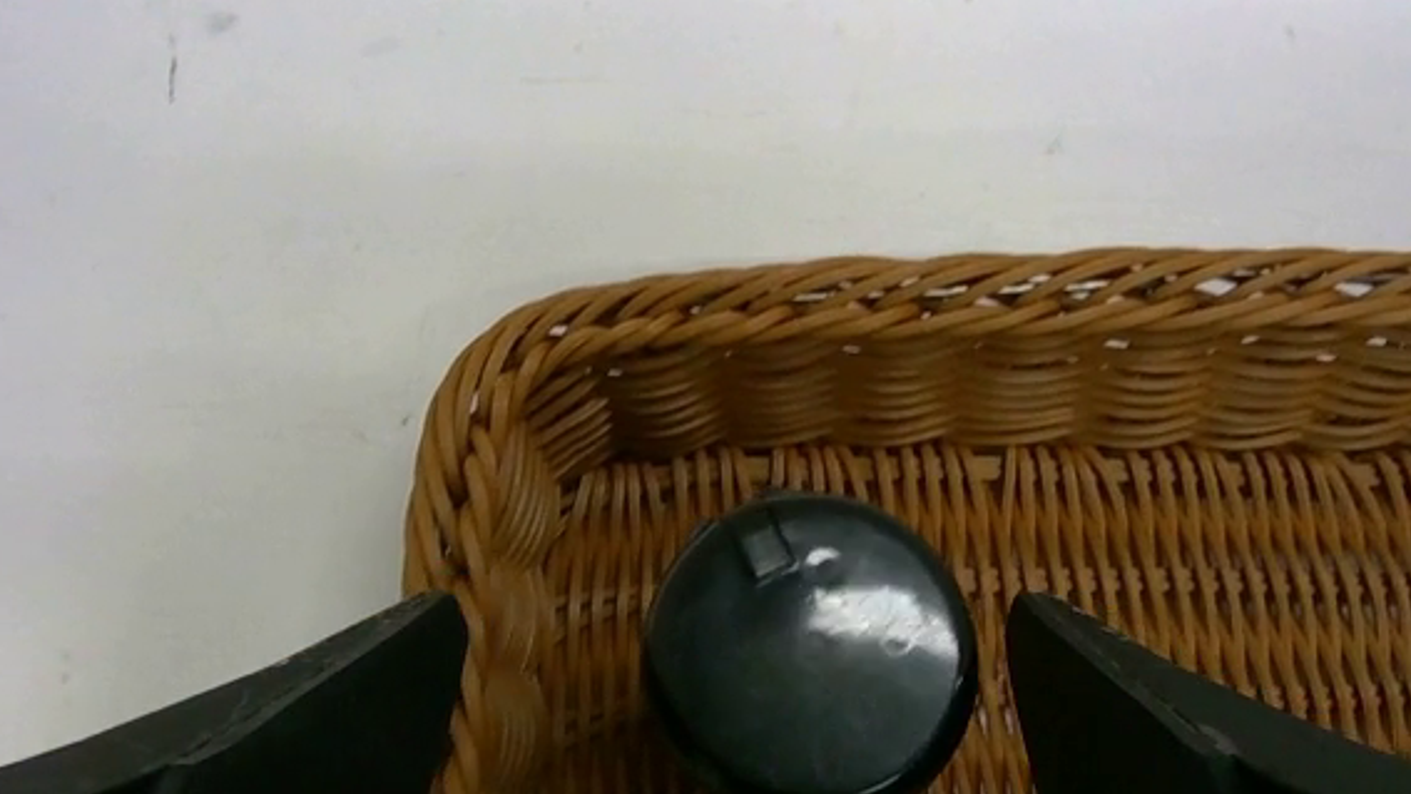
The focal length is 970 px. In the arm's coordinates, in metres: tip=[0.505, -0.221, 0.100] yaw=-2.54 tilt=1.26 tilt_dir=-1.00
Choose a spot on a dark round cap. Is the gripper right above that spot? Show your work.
Dark round cap: at (810, 658)
Spot straight below the gripper: (730, 616)
Offset right in the picture ~ 0.009 m
Offset up in the picture ~ -0.013 m
Picture right, in the arm's axes = (cos(yaw), sin(yaw)) = (cos(-2.54), sin(-2.54)) = (-0.824, -0.566)
Picture up, in the arm's axes = (-sin(yaw), cos(yaw)) = (0.566, -0.824)
Move = offset right * picture right + offset up * picture up = 0.009 * (-0.824, -0.566) + (-0.013) * (0.566, -0.824) = (-0.015, 0.006) m
Goal = tip + move = (0.505, -0.221) + (-0.015, 0.006) = (0.490, -0.215) m
Length of the move = sqrt((-0.015)**2 + 0.006**2) = 0.016 m
Lined up (within 0.02 m)? 0.016 < 0.02, so yes
